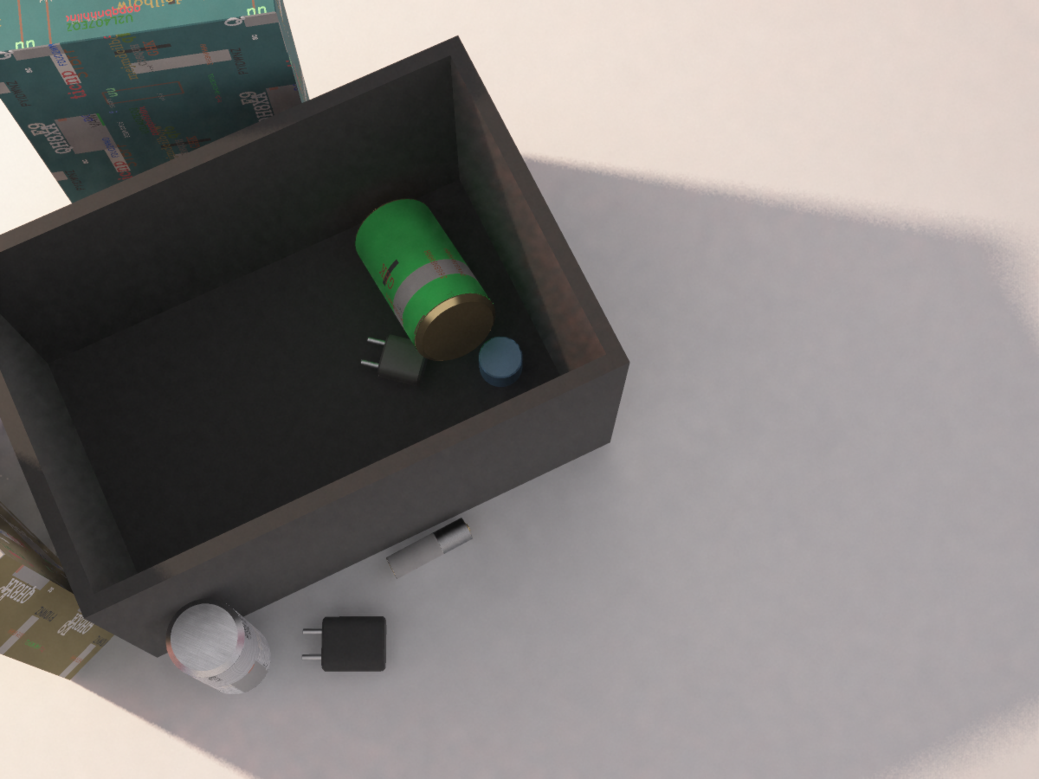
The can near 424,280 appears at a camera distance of 121 cm.
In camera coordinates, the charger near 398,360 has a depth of 127 cm.
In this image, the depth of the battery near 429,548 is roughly 124 cm.
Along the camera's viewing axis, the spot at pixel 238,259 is 128 cm out.
